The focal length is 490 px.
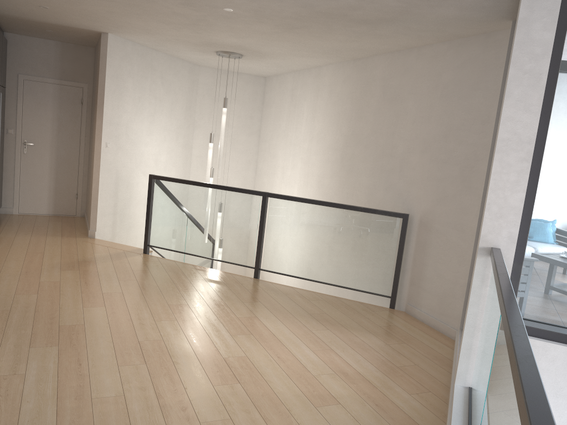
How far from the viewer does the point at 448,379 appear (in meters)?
3.59

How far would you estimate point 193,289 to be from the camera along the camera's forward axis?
16.4ft

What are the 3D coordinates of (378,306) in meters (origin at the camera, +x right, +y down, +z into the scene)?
(0.99, 0.98, 5.11)

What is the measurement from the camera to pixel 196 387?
121 inches

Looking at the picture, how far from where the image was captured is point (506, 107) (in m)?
2.83

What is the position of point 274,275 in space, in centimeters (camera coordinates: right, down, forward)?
(-15, 104, 814)

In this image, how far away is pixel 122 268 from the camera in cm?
542

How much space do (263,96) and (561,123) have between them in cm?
657

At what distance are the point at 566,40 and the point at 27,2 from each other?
4.98 m

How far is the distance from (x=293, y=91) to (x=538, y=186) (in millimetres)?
5317

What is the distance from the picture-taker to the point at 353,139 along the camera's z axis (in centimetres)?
611

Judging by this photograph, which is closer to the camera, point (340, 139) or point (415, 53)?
point (415, 53)

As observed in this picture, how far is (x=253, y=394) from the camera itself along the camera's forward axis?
3.06m

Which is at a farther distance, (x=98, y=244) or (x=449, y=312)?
(x=98, y=244)

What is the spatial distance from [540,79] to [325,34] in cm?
265

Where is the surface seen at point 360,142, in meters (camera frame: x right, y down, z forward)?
(0.94, -0.85, 5.96)

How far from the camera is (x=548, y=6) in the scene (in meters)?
2.71

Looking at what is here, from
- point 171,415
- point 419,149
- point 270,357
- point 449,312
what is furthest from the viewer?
point 419,149

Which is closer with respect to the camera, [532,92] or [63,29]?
[532,92]

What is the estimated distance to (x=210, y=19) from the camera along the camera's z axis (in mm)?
4909

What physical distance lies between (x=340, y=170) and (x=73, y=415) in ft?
14.7

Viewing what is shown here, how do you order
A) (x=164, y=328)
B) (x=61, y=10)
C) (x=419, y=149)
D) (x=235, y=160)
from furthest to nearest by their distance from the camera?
(x=235, y=160) > (x=61, y=10) > (x=419, y=149) > (x=164, y=328)

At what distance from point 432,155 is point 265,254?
2.12m
